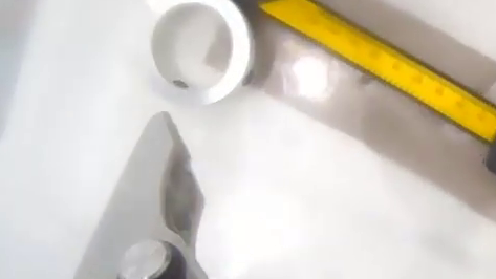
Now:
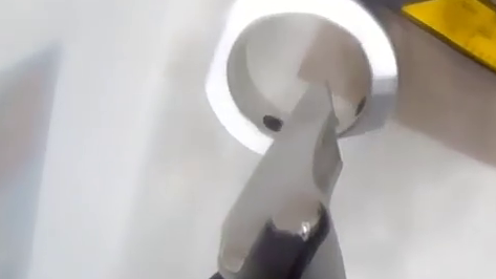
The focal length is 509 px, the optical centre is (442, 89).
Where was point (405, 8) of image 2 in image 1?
[260, 6]
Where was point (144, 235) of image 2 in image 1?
[96, 186]
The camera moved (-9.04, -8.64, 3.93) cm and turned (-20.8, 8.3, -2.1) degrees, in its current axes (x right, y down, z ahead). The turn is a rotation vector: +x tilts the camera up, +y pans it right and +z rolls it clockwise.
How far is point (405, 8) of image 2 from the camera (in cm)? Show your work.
Same point in image 1: (260, 6)
Lens distortion: small
Corrected for the turn = (260, 6) rotated by (20.8, -8.3, 2.1) degrees = (143, -231)
Shift in x = 143 − 405 = -262 px
Pixels from centre = 143 − 442 = -299 px
Depth = (focal length × move right − pixels from centre × move ahead) ÷ shift = (509 × (-9.04) − (-299) × 3.93) ÷ (-262) = (-4601.36 − (-1175.07)) ÷ (-262) = -3426.29 ÷ (-262) = 13.1 cm
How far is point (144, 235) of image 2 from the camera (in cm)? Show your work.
Same point in image 1: (96, 186)
Lens distortion: too large to triangulate
Depth ≈ 15.8 cm
